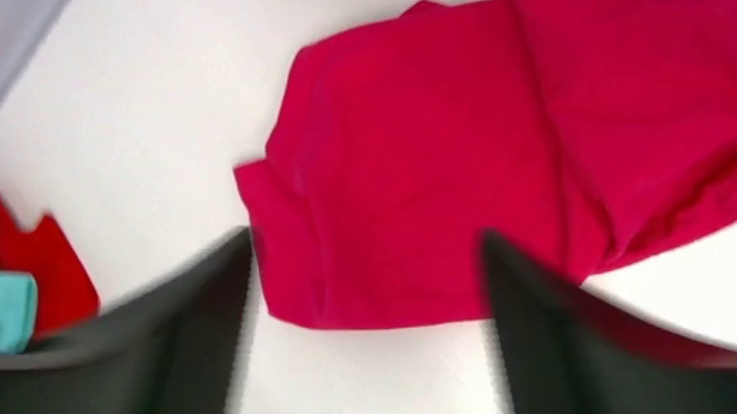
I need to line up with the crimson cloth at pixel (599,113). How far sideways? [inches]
My estimate is 5.0 in to the right.

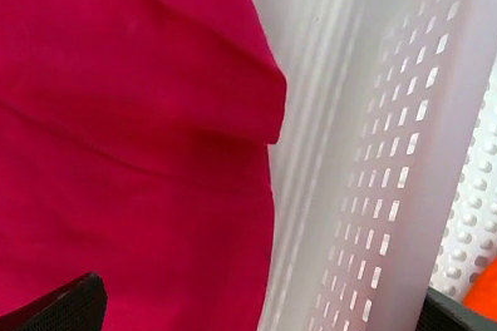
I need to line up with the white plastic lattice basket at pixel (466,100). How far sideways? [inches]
My estimate is 2.1 in to the right.

